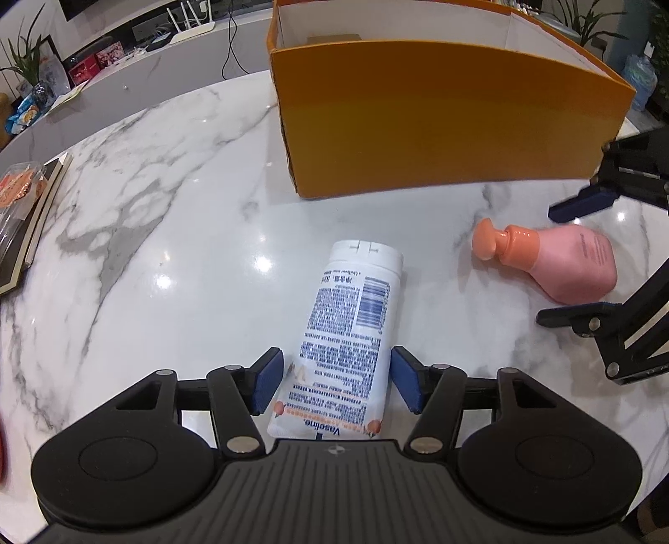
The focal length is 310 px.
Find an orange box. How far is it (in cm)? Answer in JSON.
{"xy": [451, 91], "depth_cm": 14.8}
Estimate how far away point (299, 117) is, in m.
0.157
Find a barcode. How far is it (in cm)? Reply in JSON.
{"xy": [375, 291], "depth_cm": 15.4}
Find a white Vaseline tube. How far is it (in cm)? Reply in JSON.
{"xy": [333, 390], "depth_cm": 13.5}
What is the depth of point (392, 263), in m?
0.162
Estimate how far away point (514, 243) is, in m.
0.154
